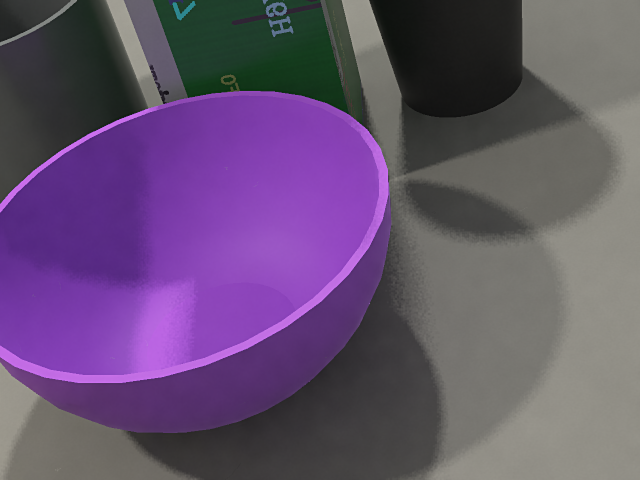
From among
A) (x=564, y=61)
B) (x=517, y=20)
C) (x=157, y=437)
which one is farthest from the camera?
(x=564, y=61)

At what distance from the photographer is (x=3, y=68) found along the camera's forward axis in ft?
1.41

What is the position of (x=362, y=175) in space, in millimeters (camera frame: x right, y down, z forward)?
(15, -22, 380)

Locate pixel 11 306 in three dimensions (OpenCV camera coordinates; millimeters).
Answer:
(-105, 23, 376)

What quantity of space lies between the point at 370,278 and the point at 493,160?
5.11 inches

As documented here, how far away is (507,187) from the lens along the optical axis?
0.43 m

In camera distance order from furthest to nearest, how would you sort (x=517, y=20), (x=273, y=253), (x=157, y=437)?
1. (x=517, y=20)
2. (x=273, y=253)
3. (x=157, y=437)

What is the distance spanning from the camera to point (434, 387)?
1.179 ft

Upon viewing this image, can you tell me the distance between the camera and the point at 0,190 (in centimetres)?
46.9

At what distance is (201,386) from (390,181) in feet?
0.54

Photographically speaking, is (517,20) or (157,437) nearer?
(157,437)

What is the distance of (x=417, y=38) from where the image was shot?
0.44 meters

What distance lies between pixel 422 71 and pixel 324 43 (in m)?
0.07

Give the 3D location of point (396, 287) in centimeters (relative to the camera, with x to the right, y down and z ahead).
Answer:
(2.8, 1.7, 39.9)

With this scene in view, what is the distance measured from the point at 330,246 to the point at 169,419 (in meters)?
0.10

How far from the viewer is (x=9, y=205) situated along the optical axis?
387mm

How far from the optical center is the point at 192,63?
16.15 inches

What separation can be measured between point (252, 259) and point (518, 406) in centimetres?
12.3

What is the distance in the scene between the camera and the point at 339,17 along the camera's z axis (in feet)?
1.50

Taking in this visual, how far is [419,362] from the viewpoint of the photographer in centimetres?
36.9

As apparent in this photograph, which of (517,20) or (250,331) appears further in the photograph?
(517,20)

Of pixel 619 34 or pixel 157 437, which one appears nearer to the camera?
pixel 157 437

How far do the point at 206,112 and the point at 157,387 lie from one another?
0.14 m
